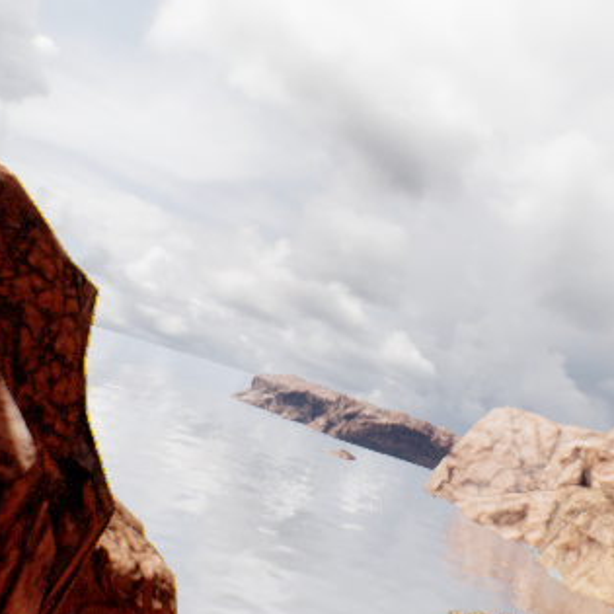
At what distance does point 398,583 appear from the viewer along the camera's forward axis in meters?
76.6

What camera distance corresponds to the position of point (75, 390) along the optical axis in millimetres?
9486

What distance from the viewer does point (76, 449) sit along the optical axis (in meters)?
9.08

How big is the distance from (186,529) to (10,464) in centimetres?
7321

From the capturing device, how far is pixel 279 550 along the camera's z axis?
76.5 meters

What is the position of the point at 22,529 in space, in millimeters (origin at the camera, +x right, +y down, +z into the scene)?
(-2880, 2286, 6810)

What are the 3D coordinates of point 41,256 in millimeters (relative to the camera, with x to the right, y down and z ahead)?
(-3825, -753, 9608)

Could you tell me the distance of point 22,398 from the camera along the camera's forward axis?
8.18 m

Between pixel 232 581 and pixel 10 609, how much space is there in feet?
199

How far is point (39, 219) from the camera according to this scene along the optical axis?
10060mm

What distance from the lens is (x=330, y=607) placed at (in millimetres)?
63033

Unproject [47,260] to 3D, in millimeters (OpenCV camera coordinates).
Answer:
(-3797, -706, 9748)

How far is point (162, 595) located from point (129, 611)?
1678 millimetres

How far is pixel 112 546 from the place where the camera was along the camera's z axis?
54.8 ft

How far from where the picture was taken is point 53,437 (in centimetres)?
859
